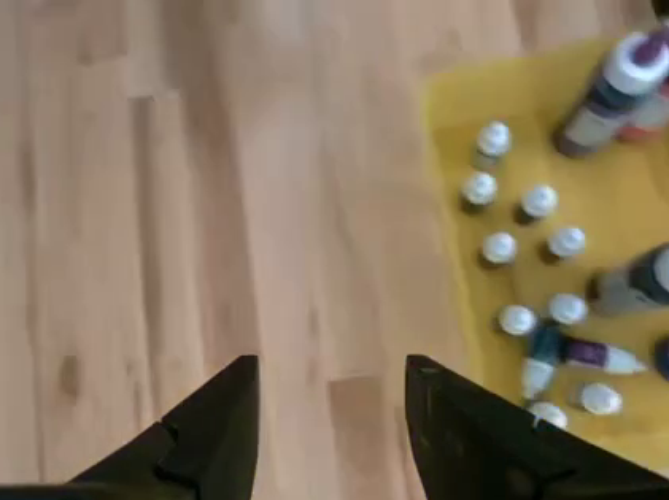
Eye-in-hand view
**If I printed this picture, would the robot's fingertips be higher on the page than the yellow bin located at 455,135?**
No.

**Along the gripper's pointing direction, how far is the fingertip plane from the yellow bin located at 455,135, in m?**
~0.297 m.

